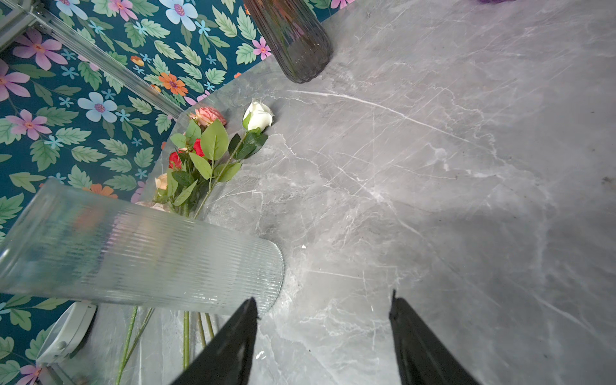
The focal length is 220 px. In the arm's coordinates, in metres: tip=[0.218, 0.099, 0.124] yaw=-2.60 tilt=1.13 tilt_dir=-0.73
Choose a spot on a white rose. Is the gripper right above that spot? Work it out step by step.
White rose: at (261, 116)
Where the gripper would land: (397, 320)
Offset right in the picture ~ -0.171 m
Offset up in the picture ~ 0.302 m
Picture right, in the arm's axes = (cos(yaw), sin(yaw)) = (cos(-2.60), sin(-2.60)) = (-0.857, -0.516)
Picture up, in the arm's axes = (-sin(yaw), cos(yaw)) = (0.516, -0.857)
Move = offset right * picture right + offset up * picture up = -0.171 * (-0.857, -0.516) + 0.302 * (0.516, -0.857) = (0.302, -0.171) m
Target = tip + move = (0.218, 0.099) + (0.302, -0.171) = (0.520, -0.072) m
Distance to move = sqrt(0.302**2 + (-0.171)**2) = 0.347 m
Lined up (within 0.02 m)? 0.347 >= 0.02, so no
